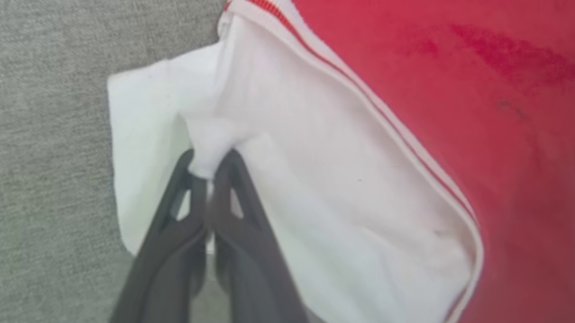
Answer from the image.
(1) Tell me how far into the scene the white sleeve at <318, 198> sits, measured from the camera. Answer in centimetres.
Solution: about 13.3 cm
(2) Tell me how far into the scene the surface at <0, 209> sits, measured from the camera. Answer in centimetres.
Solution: about 11.7 cm
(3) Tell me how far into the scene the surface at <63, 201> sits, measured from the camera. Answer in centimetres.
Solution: about 12.3 cm
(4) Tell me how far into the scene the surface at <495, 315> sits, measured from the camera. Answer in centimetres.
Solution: about 18.0 cm
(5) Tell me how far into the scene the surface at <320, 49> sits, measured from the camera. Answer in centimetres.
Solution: about 14.0 cm
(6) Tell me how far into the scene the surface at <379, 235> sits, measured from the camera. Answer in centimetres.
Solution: about 13.7 cm
